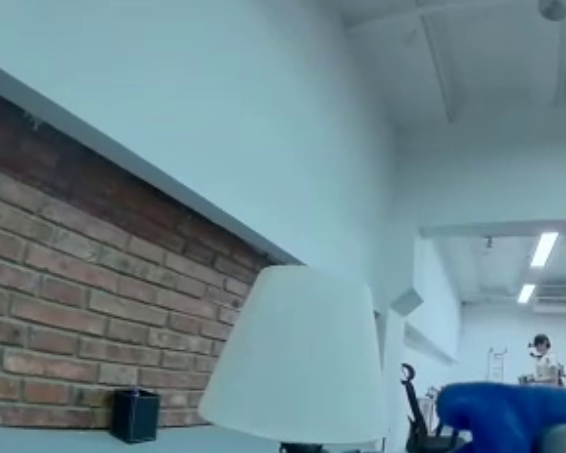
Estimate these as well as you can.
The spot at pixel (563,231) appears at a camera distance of 1.55 m.
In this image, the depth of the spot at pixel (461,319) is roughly 4.68 m.
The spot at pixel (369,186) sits 1.93 m from the camera.
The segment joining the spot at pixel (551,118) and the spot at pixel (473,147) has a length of 0.72 m.
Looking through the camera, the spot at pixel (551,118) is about 1.79 m away.
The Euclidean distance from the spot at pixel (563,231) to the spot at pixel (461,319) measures 3.85 m.
